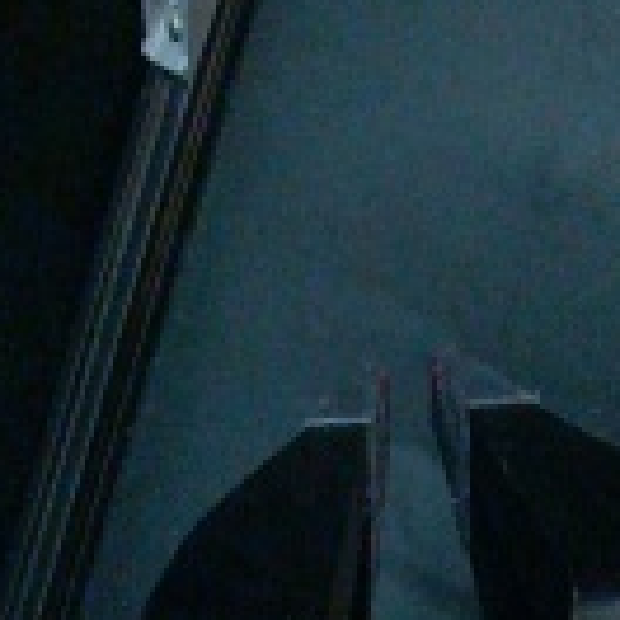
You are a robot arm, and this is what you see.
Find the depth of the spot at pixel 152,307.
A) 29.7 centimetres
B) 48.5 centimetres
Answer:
A
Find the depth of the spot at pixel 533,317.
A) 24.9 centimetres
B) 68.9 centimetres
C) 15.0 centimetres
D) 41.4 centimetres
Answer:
A
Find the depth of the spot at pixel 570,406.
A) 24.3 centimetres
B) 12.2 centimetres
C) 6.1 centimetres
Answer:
A
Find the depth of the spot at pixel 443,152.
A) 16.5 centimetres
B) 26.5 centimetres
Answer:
B
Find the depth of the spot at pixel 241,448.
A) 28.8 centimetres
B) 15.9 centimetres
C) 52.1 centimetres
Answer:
A
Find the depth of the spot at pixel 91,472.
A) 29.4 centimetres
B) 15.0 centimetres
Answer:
A
